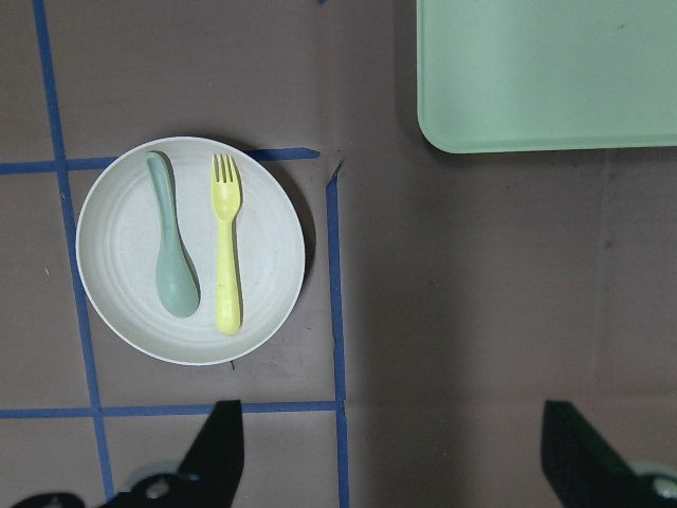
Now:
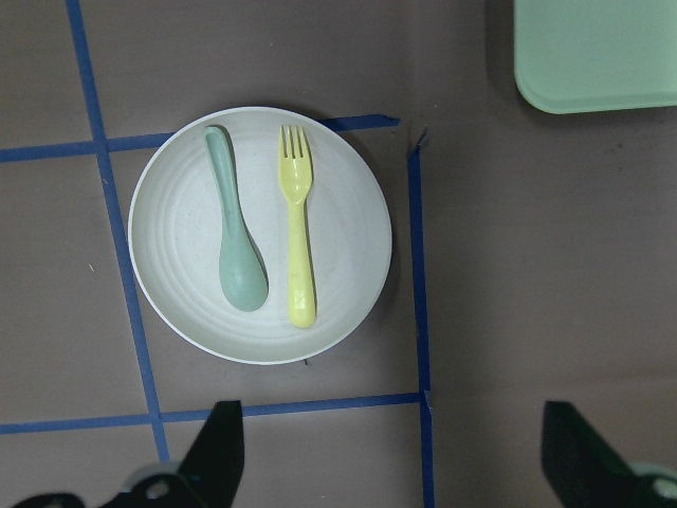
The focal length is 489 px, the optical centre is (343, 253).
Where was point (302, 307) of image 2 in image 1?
[227, 315]
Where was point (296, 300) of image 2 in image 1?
[223, 308]
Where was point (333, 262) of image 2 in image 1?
[256, 281]
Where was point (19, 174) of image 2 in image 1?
out of view
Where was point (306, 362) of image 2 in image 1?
[232, 365]
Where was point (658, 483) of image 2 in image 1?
on the gripper
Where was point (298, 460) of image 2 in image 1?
hidden
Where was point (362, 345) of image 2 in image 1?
[280, 352]
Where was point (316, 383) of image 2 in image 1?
[242, 383]
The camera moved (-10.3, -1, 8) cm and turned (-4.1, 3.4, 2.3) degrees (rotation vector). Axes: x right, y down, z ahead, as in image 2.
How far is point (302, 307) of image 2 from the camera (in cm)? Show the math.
In image 1: (227, 315)
Lens distortion: small
Corrected for the turn = (227, 315) rotated by (4.1, -3.4, -2.3) degrees = (199, 286)
Shift in x = 199 - 302 = -103 px
Pixels from centre = 199 - 343 = -144 px
Depth = (focal length * move right - pixels from centre * move ahead) / shift = (489 * (-10.3) - (-144) * 8) / (-103) = (-5036.7 - (-1152)) / (-103) = -3884.7 / (-103) = 37.7 cm
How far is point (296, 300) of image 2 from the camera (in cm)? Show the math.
In image 1: (223, 308)
Lens distortion: small
Corrected for the turn = (223, 308) rotated by (4.1, -3.4, -2.3) degrees = (194, 279)
Shift in x = 194 - 296 = -102 px
Pixels from centre = 194 - 343 = -149 px
Depth = (focal length * move right - pixels from centre * move ahead) / shift = (489 * (-10.3) - (-149) * 8) / (-102) = (-5036.7 - (-1192)) / (-102) = -3844.7 / (-102) = 37.7 cm
